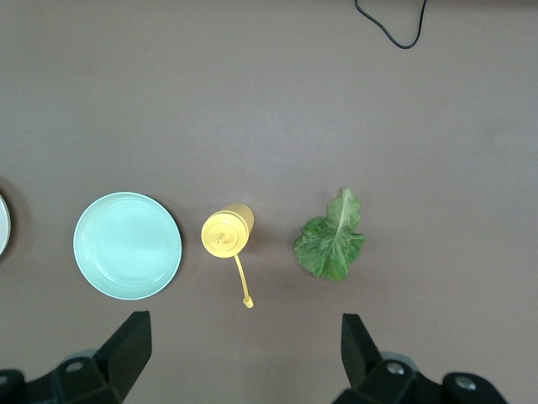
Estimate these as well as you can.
Operator: To stack the lettuce leaf on top of the yellow squeeze bottle at pixel x=228, y=231, which way across the picture must the lettuce leaf be moved, left or right?
Robot: Left.
Operator: Suppose the frame gets spun around a half turn. Would the lettuce leaf then be to the left or right of the yellow squeeze bottle at pixel x=228, y=231?
Robot: Left.
